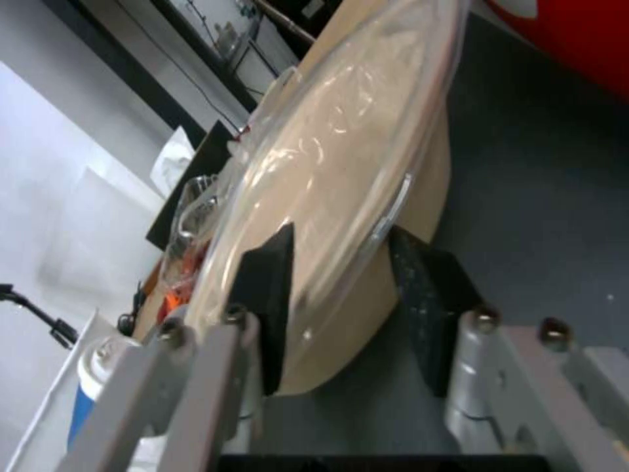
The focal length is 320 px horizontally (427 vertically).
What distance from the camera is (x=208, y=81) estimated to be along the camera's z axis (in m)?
1.136

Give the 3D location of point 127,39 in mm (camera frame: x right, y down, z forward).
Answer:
(-508, -396, 846)

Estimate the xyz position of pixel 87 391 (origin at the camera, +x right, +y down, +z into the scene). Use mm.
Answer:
(-282, 145, 388)

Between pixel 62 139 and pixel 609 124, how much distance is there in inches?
34.36

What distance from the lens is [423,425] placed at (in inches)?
5.46

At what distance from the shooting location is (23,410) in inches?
41.63

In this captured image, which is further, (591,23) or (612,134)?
(612,134)

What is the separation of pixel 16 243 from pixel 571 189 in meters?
1.074

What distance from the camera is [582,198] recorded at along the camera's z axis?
5.06 inches

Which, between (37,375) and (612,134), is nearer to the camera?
(612,134)

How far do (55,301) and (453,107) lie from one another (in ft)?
3.515

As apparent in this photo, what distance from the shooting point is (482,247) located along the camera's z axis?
0.155 meters

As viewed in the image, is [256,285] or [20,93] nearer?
[256,285]

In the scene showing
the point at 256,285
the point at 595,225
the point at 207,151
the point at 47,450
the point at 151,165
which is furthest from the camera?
the point at 151,165

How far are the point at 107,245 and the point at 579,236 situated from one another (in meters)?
0.894

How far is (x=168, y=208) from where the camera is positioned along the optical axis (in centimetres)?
64.2

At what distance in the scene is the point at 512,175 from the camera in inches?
6.28

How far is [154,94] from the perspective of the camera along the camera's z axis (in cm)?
79.6

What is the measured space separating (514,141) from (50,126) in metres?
0.841

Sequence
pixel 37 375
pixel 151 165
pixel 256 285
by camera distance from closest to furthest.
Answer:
1. pixel 256 285
2. pixel 151 165
3. pixel 37 375

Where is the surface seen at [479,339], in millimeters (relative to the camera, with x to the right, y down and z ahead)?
(40, 19, 77)

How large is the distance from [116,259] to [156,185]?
22.6 cm

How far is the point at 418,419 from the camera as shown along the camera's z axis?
142mm
